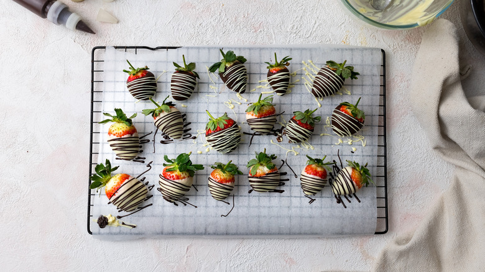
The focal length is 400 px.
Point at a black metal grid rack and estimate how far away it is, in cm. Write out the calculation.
Position in the image: (97, 113)
Endpoints: (92, 108), (385, 165)
Size in pixels = √((385 − 92)² + (165 − 108)²) = 298 px
Physical size ≈ 41.6 cm
Distance from the camera = focal length × physical size / size in pixels = 400 × 41.6 / 298 = 55.8 cm
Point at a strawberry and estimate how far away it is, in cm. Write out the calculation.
Position in the image: (119, 187)
Endpoints: (94, 169), (141, 202)
Size in pixels = √((141 − 94)² + (202 − 169)²) = 57 px
Physical size ≈ 7.5 cm
Distance from the camera = focal length × physical size / size in pixels = 400 × 7.5 / 57 = 52.6 cm
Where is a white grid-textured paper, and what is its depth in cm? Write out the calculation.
Position in the image: (213, 100)
Endpoints: (101, 147), (375, 145)
Size in pixels = √((375 − 101)² + (147 − 145)²) = 274 px
Physical size ≈ 37.6 cm
Distance from the camera = focal length × physical size / size in pixels = 400 × 37.6 / 274 = 54.9 cm
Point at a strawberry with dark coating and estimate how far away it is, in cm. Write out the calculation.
Position in the image: (331, 78)
Endpoints: (311, 92), (351, 66)
Size in pixels = √((351 − 311)² + (92 − 66)²) = 48 px
Physical size ≈ 6.3 cm
Distance from the camera = focal length × physical size / size in pixels = 400 × 6.3 / 48 = 52.5 cm
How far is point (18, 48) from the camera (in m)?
0.57
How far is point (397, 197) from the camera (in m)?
0.56
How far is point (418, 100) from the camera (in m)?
0.55
